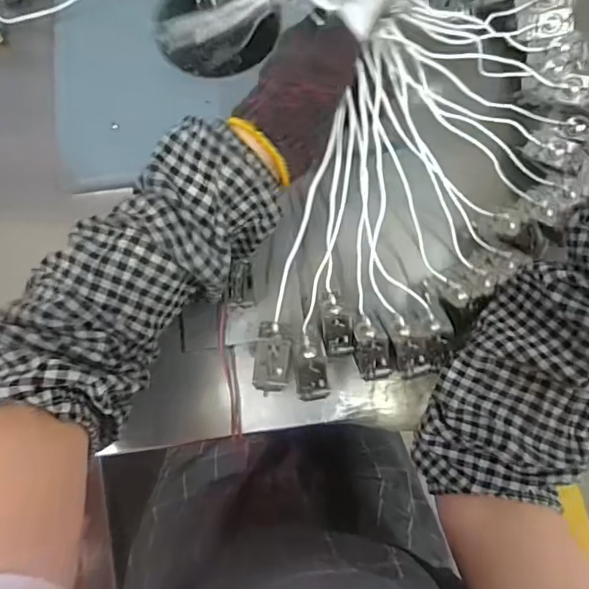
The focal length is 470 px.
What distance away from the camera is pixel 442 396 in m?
0.33

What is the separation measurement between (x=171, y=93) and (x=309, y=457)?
0.45m

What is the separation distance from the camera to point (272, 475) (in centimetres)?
55.7

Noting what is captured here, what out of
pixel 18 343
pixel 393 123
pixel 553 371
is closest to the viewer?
pixel 18 343

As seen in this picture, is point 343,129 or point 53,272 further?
point 343,129

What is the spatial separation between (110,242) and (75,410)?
3.82 inches

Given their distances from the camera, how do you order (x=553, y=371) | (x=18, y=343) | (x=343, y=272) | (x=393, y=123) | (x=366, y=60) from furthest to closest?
(x=343, y=272), (x=393, y=123), (x=366, y=60), (x=553, y=371), (x=18, y=343)

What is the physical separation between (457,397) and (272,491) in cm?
28.2

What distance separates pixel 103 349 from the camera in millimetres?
279

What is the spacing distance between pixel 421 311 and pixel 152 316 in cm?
19.8

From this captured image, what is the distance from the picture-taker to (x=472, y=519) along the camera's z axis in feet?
1.05

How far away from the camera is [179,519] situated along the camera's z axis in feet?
1.78

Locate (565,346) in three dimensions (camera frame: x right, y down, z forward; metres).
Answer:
(0.173, 0.033, 0.293)

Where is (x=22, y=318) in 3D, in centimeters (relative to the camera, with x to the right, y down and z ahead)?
(-15.1, 1.2, 26.6)

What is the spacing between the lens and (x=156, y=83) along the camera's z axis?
491 millimetres

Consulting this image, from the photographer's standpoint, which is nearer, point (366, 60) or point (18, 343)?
point (18, 343)

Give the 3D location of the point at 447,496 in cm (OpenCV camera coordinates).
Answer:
(10.9, 14.3, 34.0)

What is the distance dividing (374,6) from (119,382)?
0.27 m

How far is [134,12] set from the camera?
46.0 centimetres

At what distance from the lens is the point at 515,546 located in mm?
300

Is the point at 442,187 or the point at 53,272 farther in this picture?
the point at 442,187

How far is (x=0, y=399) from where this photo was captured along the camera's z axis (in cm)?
24.4

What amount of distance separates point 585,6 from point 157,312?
71.0 cm
